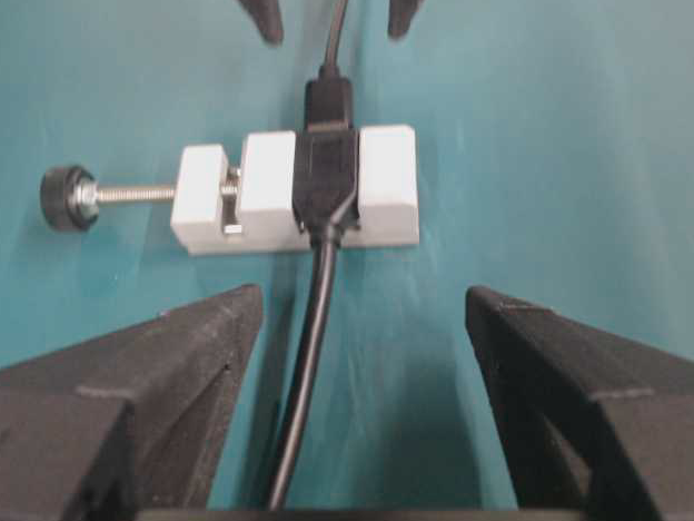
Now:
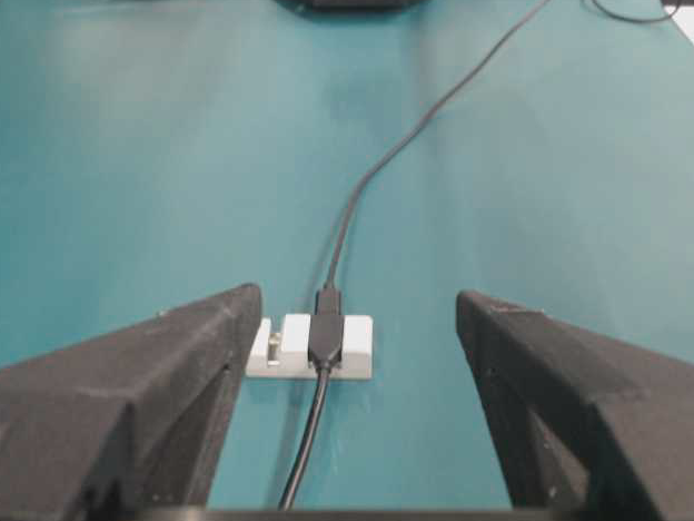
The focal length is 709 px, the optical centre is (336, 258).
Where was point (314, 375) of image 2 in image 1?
[308, 247]
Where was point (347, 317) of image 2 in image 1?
[366, 132]
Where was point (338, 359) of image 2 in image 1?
[353, 215]
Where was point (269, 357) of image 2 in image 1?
[225, 221]
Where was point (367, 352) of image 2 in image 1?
[408, 199]
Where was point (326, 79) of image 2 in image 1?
out of view
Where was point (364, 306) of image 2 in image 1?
[396, 103]
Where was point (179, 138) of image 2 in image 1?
out of view
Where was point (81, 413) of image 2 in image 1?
on the gripper
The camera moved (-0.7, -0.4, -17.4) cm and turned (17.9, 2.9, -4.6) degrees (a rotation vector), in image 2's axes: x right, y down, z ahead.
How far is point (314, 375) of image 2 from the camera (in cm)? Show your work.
Match in image 1: (308, 247)
Lens distortion: small
Corrected for the turn = (308, 247) rotated by (-17.9, -2.9, 4.6) degrees = (261, 471)
Disparity in y = 471 - 375 = 96 px
Pixels from centre = 471 - 258 = 213 px
Depth = (focal length × move down - pixels from centre × move ahead) / disparity = (709 × (-0.4) - 213 × (-17.4)) / 96 = (-283.6 - (-3706.2)) / 96 = 3422.6 / 96 = 35.7 cm
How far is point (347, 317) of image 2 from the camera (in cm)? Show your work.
Match in image 1: (366, 132)
Lens distortion: small
Corrected for the turn = (366, 132) rotated by (-17.9, -2.9, 4.6) degrees = (331, 357)
Disparity in y = 357 - 317 = 40 px
Pixels from centre = 357 - 258 = 99 px
Depth = (focal length × move down - pixels from centre × move ahead) / disparity = (709 × (-0.4) - 99 × (-17.4)) / 40 = (-283.6 - (-1722.6)) / 40 = 1439 / 40 = 36.0 cm
